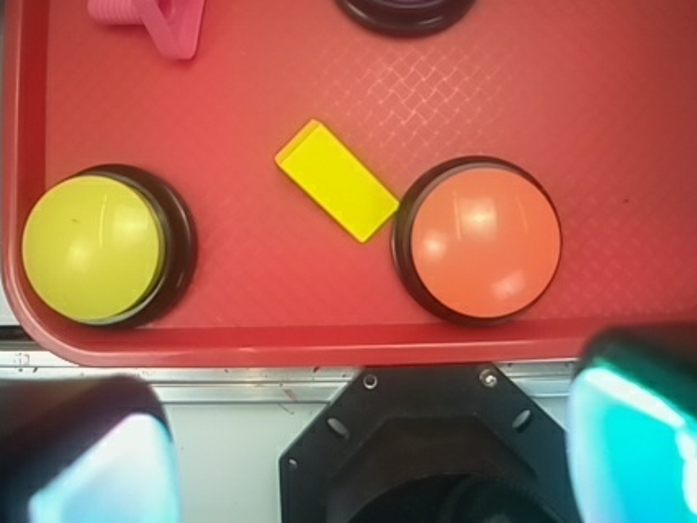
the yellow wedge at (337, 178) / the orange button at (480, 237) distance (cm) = 8.3
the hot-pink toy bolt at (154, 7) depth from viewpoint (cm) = 27.1
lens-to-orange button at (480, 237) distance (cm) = 24.9
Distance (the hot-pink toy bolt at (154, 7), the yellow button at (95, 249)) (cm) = 12.8
